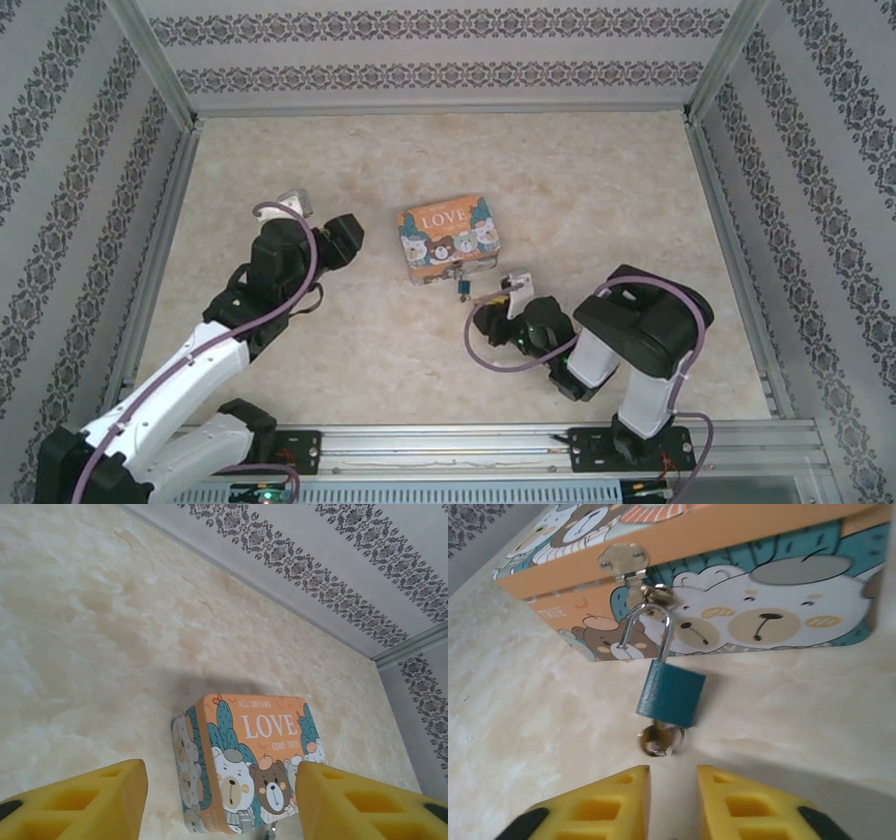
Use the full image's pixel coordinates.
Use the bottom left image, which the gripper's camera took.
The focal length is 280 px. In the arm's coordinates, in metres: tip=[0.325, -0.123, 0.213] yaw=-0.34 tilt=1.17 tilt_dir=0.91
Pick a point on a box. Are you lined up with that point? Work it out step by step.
Box: pixel (245, 756)
Where the gripper would land if lowered straight down: (74, 824)
Offset right in the picture ≈ 0.122 m
Offset up in the picture ≈ 0.063 m
Picture right, in the arm's axes = (cos(yaw), sin(yaw)) = (cos(-0.34), sin(-0.34)) = (0.943, -0.333)
Picture up, in the arm's axes = (-sin(yaw), cos(yaw)) = (0.333, 0.943)
Move = offset right * picture right + offset up * picture up = 0.122 * (0.943, -0.333) + 0.063 * (0.333, 0.943) = (0.136, 0.019) m
Goal = tip + move = (0.325, -0.123) + (0.136, 0.019) = (0.461, -0.104) m
Distance to move = sqrt(0.136^2 + 0.019^2) = 0.137 m
Lined up (within 0.02 m)? 0.137 >= 0.02, so no
